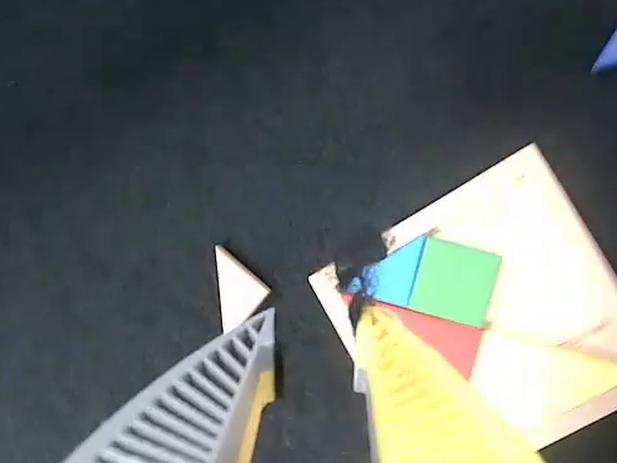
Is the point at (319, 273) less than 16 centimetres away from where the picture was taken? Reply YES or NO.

NO.

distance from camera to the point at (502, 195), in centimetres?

Approx. 25.7 centimetres.

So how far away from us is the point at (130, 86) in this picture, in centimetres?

Approx. 28.3 centimetres.

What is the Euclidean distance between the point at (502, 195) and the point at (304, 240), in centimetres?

Approx. 9.4 centimetres.

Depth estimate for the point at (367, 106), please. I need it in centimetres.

Approx. 26.6 centimetres.

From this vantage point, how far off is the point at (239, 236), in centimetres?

Approx. 27.8 centimetres.

